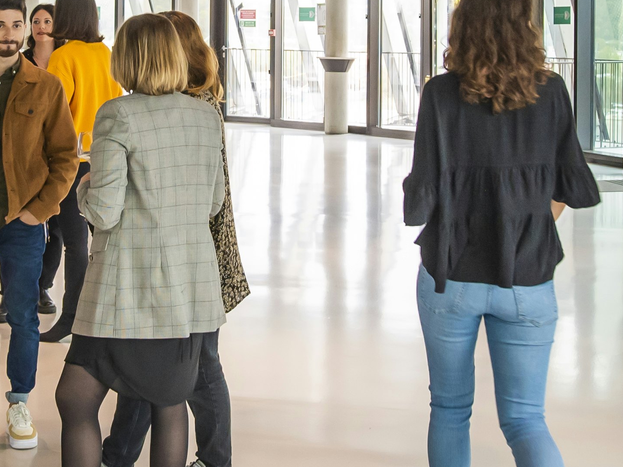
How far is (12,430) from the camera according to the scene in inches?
183

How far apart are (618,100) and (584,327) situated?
942cm

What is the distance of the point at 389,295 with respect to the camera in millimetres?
7618

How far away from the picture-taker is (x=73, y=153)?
4141 mm

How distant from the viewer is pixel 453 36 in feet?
11.0

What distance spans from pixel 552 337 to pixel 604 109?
1312 cm

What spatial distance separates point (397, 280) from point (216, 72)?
4777mm

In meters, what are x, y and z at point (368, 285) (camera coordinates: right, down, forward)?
(0.32, 0.30, 7.93)

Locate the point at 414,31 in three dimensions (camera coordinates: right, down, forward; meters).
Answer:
(1.44, -2.91, 18.84)

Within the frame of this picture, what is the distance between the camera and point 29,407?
16.6 ft

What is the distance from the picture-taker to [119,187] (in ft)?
10.9

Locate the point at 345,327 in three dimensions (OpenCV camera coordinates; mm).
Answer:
(153, 463, 6744)

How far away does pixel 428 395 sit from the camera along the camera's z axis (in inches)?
220

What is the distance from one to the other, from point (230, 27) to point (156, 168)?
17.5 meters

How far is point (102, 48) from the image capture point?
208 inches

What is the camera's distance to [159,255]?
3353 mm

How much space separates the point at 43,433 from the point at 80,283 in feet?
4.52

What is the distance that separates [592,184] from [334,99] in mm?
15357
